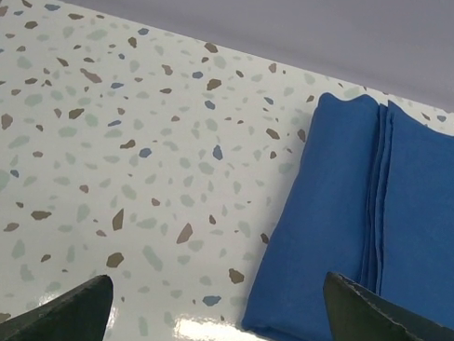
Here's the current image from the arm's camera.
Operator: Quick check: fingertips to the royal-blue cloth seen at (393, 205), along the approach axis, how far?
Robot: Still 19.0 cm.
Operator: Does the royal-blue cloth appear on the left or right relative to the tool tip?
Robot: Easy: right.
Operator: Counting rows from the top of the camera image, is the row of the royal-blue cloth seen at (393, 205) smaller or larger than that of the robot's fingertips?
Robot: The row number is smaller for the royal-blue cloth seen at (393, 205).
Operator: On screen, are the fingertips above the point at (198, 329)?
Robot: Yes.
